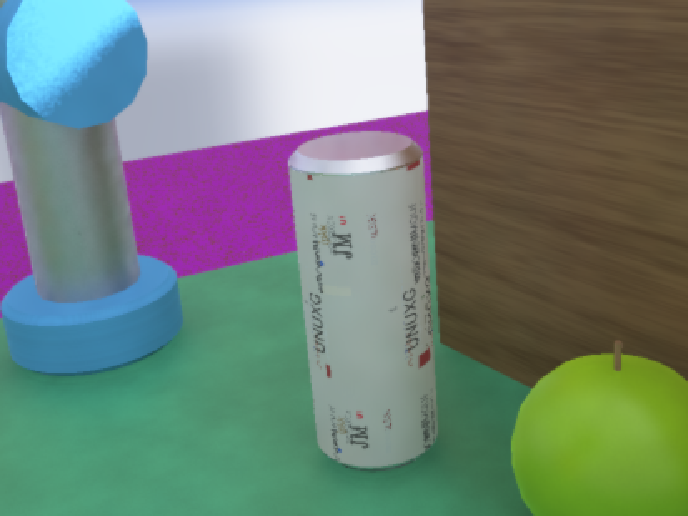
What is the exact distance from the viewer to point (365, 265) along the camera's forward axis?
1.108 feet

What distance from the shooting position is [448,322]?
46.8cm

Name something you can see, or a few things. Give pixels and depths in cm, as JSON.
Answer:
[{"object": "can", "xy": [367, 297], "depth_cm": 34.2}]

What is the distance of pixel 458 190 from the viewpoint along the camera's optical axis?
43.1cm

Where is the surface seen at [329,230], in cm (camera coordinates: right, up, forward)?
(-0.6, 1.0, 33.6)

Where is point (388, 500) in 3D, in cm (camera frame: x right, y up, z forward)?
(1.8, -9.5, 35.7)

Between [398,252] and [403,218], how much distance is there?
1.3 cm

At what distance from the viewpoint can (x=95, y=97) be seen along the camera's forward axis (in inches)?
17.47

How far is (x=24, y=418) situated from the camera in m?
0.443

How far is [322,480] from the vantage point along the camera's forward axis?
0.373 m

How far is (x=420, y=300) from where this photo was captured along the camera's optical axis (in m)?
0.355

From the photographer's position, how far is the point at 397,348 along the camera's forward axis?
0.353m
